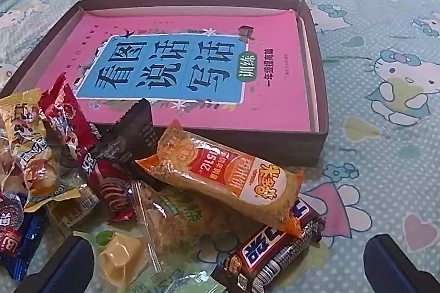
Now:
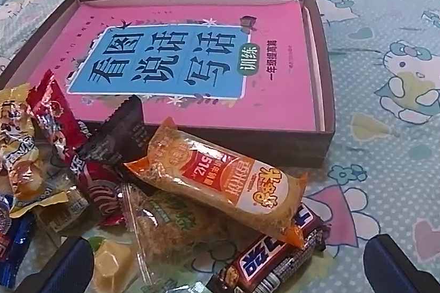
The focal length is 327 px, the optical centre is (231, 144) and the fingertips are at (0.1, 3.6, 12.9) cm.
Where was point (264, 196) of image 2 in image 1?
[265, 189]
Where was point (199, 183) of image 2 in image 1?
[205, 177]
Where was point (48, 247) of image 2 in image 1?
[58, 243]
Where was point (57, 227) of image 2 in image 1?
[69, 222]
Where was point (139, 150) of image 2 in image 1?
[149, 149]
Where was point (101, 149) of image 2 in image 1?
[113, 149]
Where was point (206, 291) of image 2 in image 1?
[211, 280]
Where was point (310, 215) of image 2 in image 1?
[307, 208]
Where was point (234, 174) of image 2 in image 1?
[237, 170]
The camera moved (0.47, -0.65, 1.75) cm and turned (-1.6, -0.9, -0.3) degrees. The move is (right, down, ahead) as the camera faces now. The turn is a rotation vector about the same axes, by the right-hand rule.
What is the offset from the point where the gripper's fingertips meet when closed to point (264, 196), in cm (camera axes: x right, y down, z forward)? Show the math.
Match in image 1: (265, 189)
Lens distortion: small
With the camera's turn undone = (265, 189) rotated by (1.6, 0.9, 0.3) degrees = (270, 180)
Shift in y = 180 - 196 = -16 px
Pixels from centre = 180 - 144 = 36 px
Depth = (focal length × move down - pixels from centre × move ahead) / shift = (327 × (-0.65) - 36 × 1.75) / (-16) = (-212.55 - 63) / (-16) = -275.55 / (-16) = 17.2 cm
Right of the camera = (x - centre x) × depth / focal length = (264 - 231) × 17.2 / 327 = 1.7 cm
Down from the camera = (y - centre y) × depth / focal length = (196 - 144) × 17.2 / 327 = 2.7 cm
From the fingertips = (right, down, depth) - fingertips = (1.7, 2.7, 17.2) - (0.1, 3.6, 12.9) = (1.6, -0.9, 4.3) cm
Would the fingertips close on that exact spot? no
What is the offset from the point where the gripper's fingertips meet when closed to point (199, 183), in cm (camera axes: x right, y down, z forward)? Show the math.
Match in image 1: (205, 177)
Lens distortion: too large to triangulate
Estimated depth ≈ 17.0 cm
Right of the camera = (x - centre x) × depth / focal length = (199 - 231) × 17.0 / 327 = -1.7 cm
Down from the camera = (y - centre y) × depth / focal length = (183 - 144) × 17.0 / 327 = 2.0 cm
From the fingertips = (right, down, depth) - fingertips = (-1.7, 2.0, 17.0) - (0.1, 3.6, 12.9) = (-1.8, -1.6, 4.1) cm
Would the fingertips close on that exact spot? no
